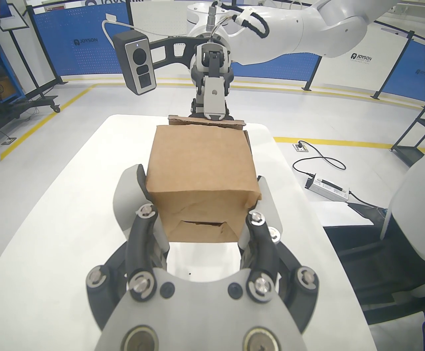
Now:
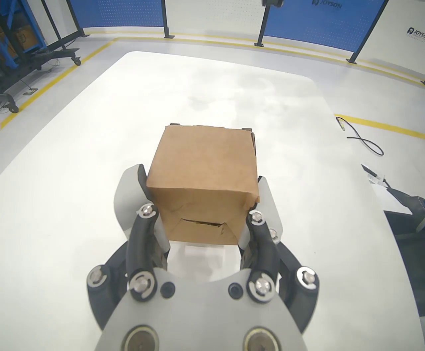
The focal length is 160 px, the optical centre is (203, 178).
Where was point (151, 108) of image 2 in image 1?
hidden
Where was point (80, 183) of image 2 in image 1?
[80, 251]
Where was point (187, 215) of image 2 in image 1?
moved
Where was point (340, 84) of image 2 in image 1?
[298, 111]
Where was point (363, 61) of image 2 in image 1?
[317, 88]
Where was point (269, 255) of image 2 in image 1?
on the gripper
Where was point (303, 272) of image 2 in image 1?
on the gripper
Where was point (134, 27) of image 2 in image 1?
[111, 74]
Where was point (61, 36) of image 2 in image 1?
[39, 85]
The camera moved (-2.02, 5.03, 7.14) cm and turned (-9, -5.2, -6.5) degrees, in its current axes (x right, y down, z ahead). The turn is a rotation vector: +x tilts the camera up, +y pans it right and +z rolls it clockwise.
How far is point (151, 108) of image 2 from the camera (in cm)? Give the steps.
Same point in image 1: hidden, so can't triangulate
Estimated depth ≈ 32.8 cm
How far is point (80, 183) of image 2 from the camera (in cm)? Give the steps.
Same point in image 1: (80, 251)
Lens distortion: too large to triangulate
Estimated depth ≈ 21.9 cm
